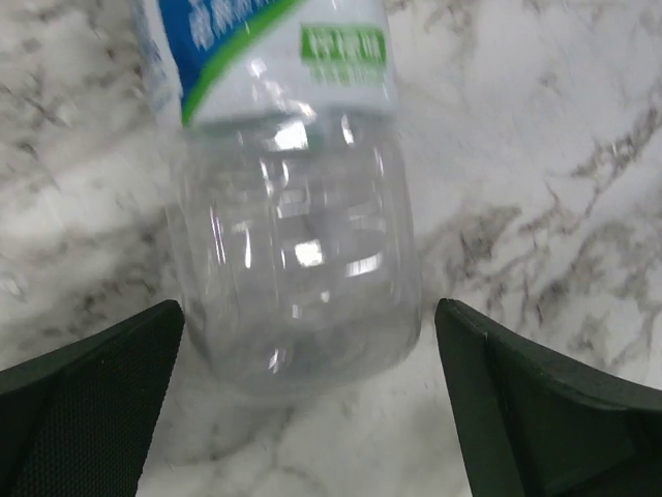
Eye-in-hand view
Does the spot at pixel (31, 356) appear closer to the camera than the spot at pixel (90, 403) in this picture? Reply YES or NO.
NO
